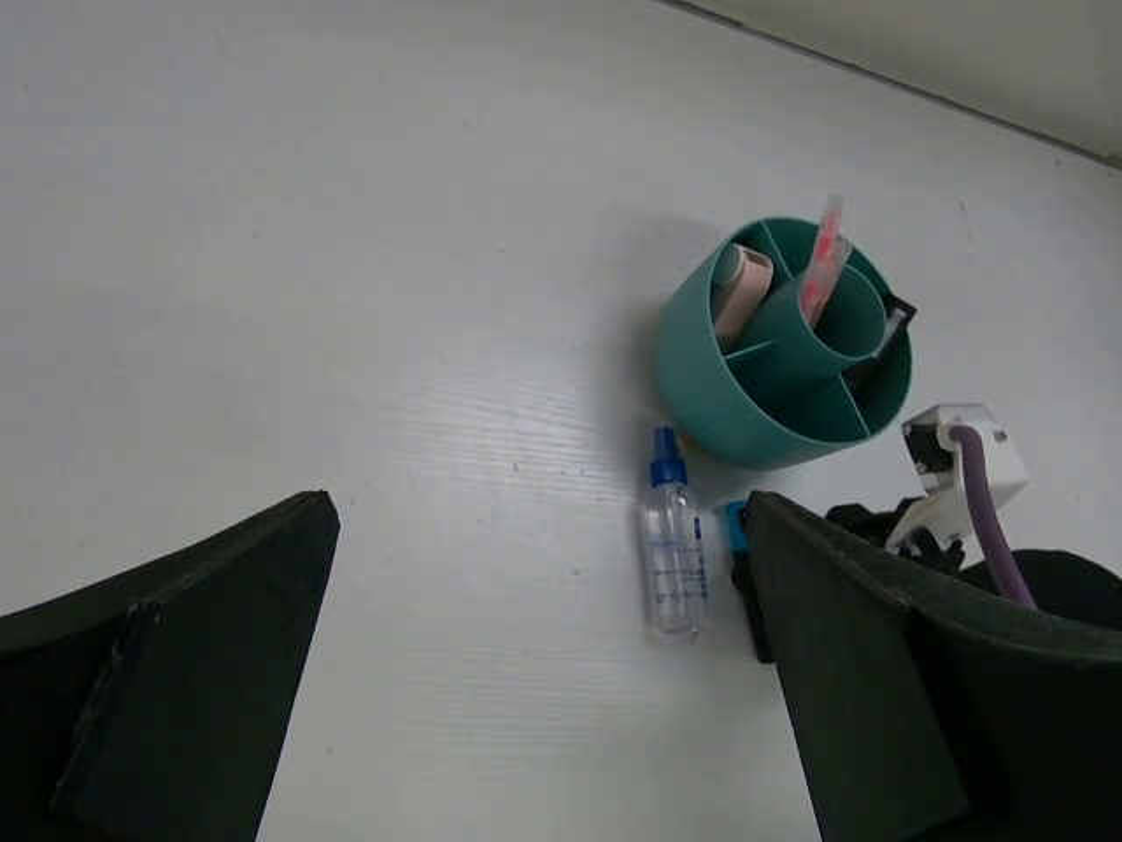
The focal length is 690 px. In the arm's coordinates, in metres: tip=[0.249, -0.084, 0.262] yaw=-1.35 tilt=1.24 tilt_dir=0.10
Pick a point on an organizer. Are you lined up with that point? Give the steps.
Organizer: pixel (781, 393)
Where the gripper would land if lowered straight down: (405, 604)
Gap right in the image ≈ 0.220 m
Gap up in the image ≈ 0.131 m
Image right, in the arm's axes = (cos(yaw), sin(yaw)) = (cos(-1.35), sin(-1.35)) = (0.219, -0.976)
Image up, in the arm's axes = (-sin(yaw), cos(yaw)) = (0.976, 0.219)
Move = gap right × image right + gap up × image up = 0.220 × (0.219, -0.976) + 0.131 × (0.976, 0.219) = (0.176, -0.186) m
Goal = tip + move = (0.249, -0.084) + (0.176, -0.186) = (0.425, -0.270) m
Length of the move = √(0.176² + (-0.186)²) = 0.256 m
Lined up (within 0.02 m)? 0.256 ≥ 0.02, so no
